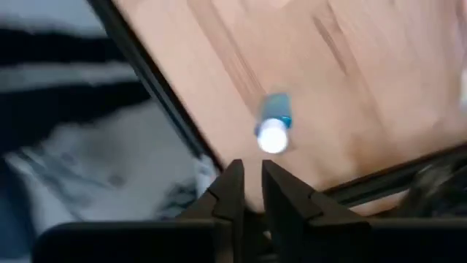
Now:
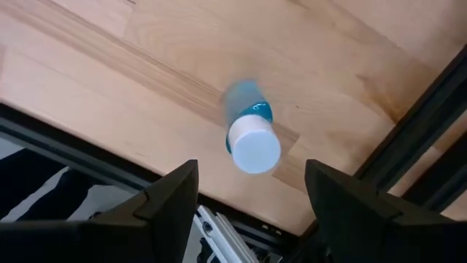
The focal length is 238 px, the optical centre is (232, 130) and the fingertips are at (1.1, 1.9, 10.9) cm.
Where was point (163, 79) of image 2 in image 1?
[235, 65]
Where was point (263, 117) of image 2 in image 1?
[284, 125]
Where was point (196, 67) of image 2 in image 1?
[260, 71]
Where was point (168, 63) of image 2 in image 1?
[245, 57]
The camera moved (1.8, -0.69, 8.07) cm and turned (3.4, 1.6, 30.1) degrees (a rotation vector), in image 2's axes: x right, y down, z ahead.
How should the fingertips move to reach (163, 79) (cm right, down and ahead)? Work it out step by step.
Match in image 1: (235, 65)
Lens distortion: small
With the camera's turn undone = (235, 65) rotated by (-3.4, -1.6, -30.1) degrees = (200, 88)
Parallax in x = 200 - 163 = 37 px
Pixels from centre = 200 - 232 = -32 px
Depth = (focal length · move right - pixels from centre · move ahead) / parallax = (238 · 1.8 - (-32) · 8.07) / 37 = (428.4 - (-258.24)) / 37 = 686.64 / 37 = 18.6 cm
Right of the camera = (x - centre x) · depth / focal length = (163 - 232) · 18.6 / 238 = -5.4 cm
Down from the camera = (y - centre y) · depth / focal length = (79 - 130) · 18.6 / 238 = -4.0 cm
From the fingertips = (right, down, depth) - fingertips = (-5.4, -4.0, 18.6) - (1.1, 1.9, 10.9) = (-6.5, -5.9, 7.7) cm
Between the fingers? no
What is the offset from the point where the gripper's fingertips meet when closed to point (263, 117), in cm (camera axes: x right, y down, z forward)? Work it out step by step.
Match in image 1: (284, 125)
Lens distortion: small
With the camera's turn undone = (284, 125) rotated by (-3.4, -1.6, -30.1) degrees = (271, 115)
Parallax in x = 271 - 263 = 8 px, too small to triangulate
Depth by eye ≈ 11.4 cm
Right of the camera = (x - centre x) · depth / focal length = (263 - 232) · 11.4 / 238 = 1.5 cm
Down from the camera = (y - centre y) · depth / focal length = (117 - 130) · 11.4 / 238 = -0.6 cm
From the fingertips = (right, down, depth) - fingertips = (1.5, -0.6, 11.4) - (1.1, 1.9, 10.9) = (0.4, -2.5, 0.5) cm
Between the fingers? no
